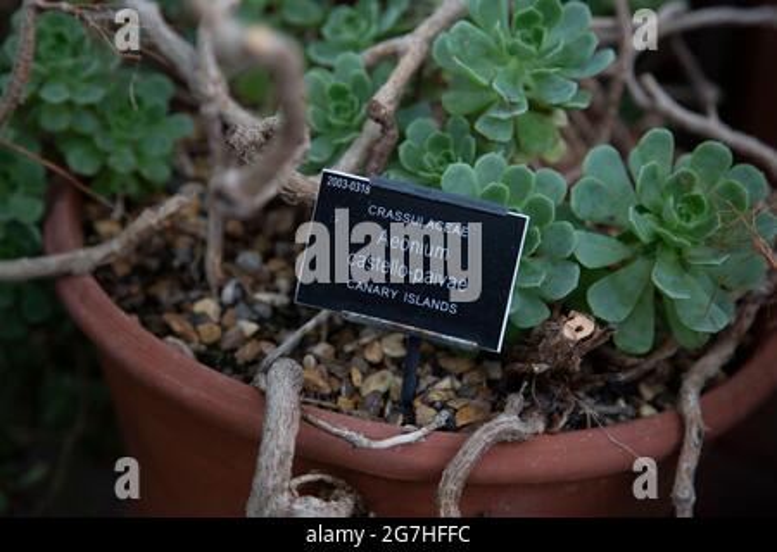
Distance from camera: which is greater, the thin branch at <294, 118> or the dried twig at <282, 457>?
the dried twig

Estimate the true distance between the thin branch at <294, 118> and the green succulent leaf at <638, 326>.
Approximately 8.0 inches.

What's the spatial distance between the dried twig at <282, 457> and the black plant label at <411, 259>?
Somewhere around 3.4 inches.

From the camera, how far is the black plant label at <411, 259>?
The depth is 24.4 inches.

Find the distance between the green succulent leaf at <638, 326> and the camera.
25.9 inches from the camera.

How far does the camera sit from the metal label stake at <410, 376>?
Close to 25.5 inches.

